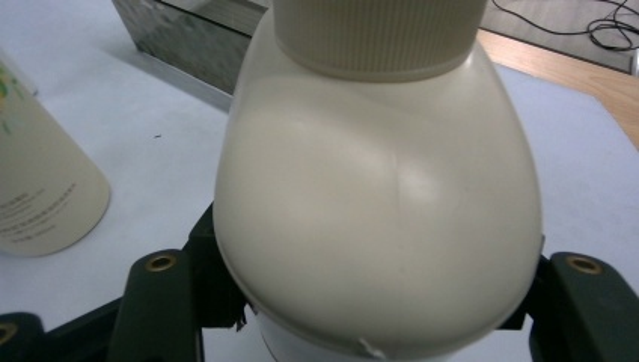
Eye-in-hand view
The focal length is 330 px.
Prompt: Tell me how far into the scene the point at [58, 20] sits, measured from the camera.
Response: About 38.8 cm

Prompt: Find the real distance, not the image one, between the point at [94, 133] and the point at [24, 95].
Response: About 12.0 cm

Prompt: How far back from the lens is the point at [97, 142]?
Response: About 28.5 cm

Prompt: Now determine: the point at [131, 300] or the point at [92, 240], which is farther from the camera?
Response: The point at [92, 240]

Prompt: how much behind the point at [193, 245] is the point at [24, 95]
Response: About 10.4 cm

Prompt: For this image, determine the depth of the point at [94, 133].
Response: About 29.0 cm

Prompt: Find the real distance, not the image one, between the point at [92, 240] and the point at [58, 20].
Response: About 31.7 cm

